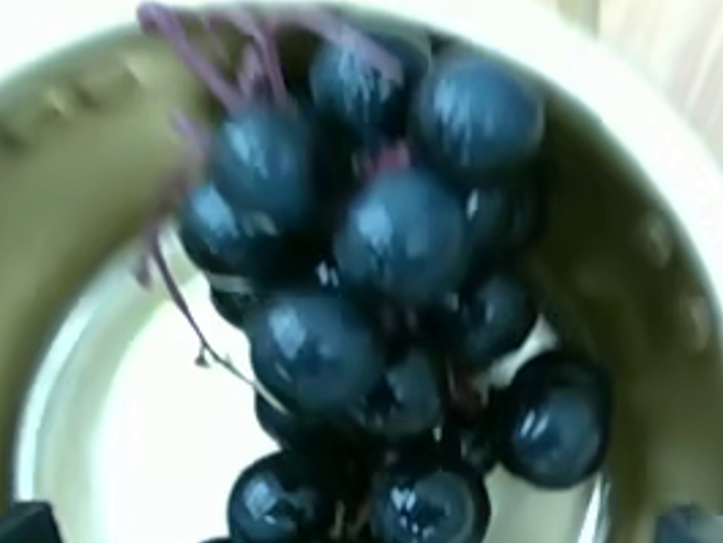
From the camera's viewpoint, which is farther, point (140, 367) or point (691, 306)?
point (140, 367)

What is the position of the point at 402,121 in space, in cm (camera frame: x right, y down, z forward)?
(0.7, -2.4, 17.1)

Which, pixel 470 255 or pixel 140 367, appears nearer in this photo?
pixel 470 255

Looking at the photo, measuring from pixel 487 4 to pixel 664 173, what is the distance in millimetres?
40

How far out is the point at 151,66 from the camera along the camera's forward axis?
187mm

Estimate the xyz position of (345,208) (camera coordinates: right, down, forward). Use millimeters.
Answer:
(-2, -10, 170)

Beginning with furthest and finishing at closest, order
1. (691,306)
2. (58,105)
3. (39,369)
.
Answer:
(39,369) → (58,105) → (691,306)

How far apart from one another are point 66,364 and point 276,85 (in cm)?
8.7

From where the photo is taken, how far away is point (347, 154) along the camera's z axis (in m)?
0.174

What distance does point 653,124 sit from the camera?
0.531ft

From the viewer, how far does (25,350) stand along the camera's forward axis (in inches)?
8.83

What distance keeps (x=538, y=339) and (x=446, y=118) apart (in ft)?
0.228

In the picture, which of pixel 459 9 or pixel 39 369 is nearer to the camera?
pixel 459 9

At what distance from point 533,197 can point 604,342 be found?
3.9cm

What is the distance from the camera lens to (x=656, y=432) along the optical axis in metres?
0.192

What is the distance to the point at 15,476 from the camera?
224mm

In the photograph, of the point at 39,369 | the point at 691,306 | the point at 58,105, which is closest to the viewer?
the point at 691,306

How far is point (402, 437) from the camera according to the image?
0.177m

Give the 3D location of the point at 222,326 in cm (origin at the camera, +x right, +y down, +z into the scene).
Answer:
(-2.9, 1.2, 23.2)

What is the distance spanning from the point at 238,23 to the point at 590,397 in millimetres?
89

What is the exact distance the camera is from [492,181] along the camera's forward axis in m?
0.167

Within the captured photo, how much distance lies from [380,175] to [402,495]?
2.10 inches

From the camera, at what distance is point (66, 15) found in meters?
0.177
